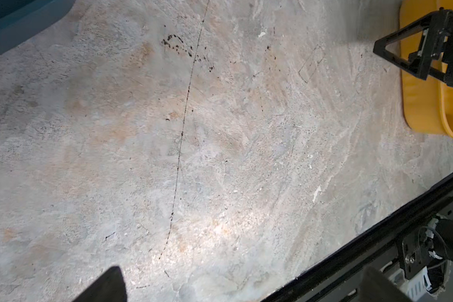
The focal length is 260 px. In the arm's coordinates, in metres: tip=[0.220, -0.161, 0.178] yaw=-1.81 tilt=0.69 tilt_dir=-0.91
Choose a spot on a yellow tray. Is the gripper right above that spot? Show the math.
Yellow tray: pixel (442, 109)
Where the gripper would land: (155, 196)
Gap right in the image: about 0.397 m
Gap up in the image: about 0.094 m
Image right, in the arm's axes = (cos(yaw), sin(yaw)) = (cos(-1.81), sin(-1.81)) = (-0.237, -0.972)
Image up, in the arm's axes = (-sin(yaw), cos(yaw)) = (0.972, -0.237)
Move = gap right * image right + gap up * image up = 0.397 * (-0.237, -0.972) + 0.094 * (0.972, -0.237) = (-0.003, -0.408) m
Target = tip + move = (0.220, -0.161) + (-0.003, -0.408) = (0.217, -0.569) m
Length of the move = sqrt((-0.003)^2 + (-0.408)^2) = 0.408 m
Lined up (within 0.02 m)? 0.408 >= 0.02, so no
